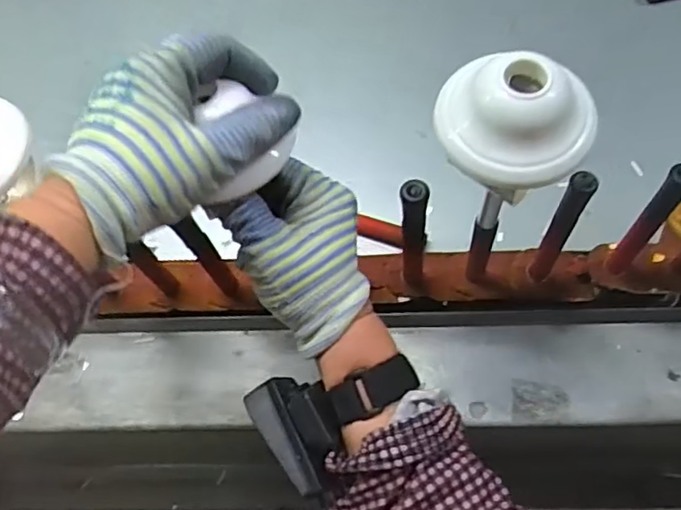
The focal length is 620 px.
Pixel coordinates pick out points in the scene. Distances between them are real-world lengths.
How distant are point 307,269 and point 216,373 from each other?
23.5 cm

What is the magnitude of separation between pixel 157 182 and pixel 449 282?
303mm

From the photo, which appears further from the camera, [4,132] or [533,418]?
[533,418]

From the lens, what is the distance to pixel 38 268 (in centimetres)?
25.7

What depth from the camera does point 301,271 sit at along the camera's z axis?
0.335 m

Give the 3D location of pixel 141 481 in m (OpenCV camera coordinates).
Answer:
(-0.213, 0.244, 0.671)

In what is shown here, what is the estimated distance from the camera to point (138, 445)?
682mm

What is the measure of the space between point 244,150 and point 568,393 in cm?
34.0

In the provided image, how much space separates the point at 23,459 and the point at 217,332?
307 millimetres

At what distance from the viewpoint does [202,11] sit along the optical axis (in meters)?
0.865

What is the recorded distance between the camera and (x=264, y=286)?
13.28 inches

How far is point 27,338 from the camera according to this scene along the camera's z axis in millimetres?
265

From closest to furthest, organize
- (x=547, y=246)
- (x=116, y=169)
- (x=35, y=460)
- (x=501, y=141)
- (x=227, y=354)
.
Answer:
(x=116, y=169) → (x=501, y=141) → (x=547, y=246) → (x=227, y=354) → (x=35, y=460)

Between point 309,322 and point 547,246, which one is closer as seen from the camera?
point 309,322

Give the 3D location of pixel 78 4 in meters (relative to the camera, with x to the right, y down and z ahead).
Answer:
(-0.348, -0.333, 0.832)

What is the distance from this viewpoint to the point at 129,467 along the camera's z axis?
67.6 cm

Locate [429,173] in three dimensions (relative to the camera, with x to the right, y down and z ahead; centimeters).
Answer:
(11.6, -10.6, 79.3)

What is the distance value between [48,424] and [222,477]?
0.677 feet

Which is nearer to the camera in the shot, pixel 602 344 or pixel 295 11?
pixel 602 344

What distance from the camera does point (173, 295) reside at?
54.5 cm

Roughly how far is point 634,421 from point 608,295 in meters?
0.110

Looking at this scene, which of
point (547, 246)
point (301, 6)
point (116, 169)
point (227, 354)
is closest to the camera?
point (116, 169)

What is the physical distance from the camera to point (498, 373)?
19.78 inches
